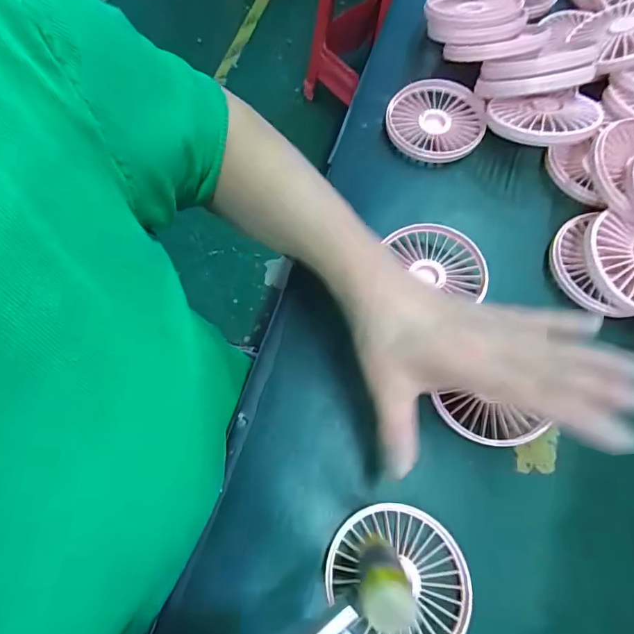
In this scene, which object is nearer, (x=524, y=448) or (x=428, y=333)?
(x=428, y=333)

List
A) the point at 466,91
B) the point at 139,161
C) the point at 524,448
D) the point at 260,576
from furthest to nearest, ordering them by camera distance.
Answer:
the point at 466,91, the point at 524,448, the point at 260,576, the point at 139,161

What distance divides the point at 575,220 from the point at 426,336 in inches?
8.45

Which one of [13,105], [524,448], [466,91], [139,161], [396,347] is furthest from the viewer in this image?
[466,91]

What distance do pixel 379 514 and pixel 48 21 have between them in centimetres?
30.4

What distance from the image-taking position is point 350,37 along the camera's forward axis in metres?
1.289

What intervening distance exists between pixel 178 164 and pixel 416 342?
170mm

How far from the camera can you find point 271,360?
0.315m

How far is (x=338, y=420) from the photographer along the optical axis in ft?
1.041

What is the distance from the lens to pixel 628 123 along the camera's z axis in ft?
1.139

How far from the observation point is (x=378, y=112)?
1.358ft

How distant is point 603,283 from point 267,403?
0.264 metres

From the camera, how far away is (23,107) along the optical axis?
146 millimetres

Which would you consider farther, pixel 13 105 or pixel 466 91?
pixel 466 91

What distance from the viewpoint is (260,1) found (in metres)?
1.532

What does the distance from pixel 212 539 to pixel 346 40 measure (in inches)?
56.03

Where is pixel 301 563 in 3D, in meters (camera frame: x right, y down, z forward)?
(-0.011, 0.166, 0.262)

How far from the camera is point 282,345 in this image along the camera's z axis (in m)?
0.321

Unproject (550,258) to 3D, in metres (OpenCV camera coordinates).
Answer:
(0.190, -0.046, 0.350)

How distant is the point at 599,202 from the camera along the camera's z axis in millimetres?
360

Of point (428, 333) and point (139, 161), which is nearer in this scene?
point (139, 161)

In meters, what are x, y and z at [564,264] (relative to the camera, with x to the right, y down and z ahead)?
(0.198, -0.041, 0.345)
